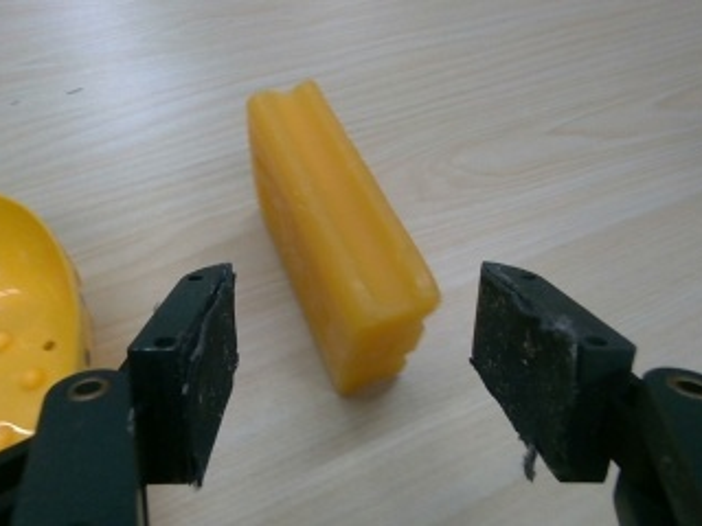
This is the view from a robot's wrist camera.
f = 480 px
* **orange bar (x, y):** x=343, y=231
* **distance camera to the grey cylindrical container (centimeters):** not in view
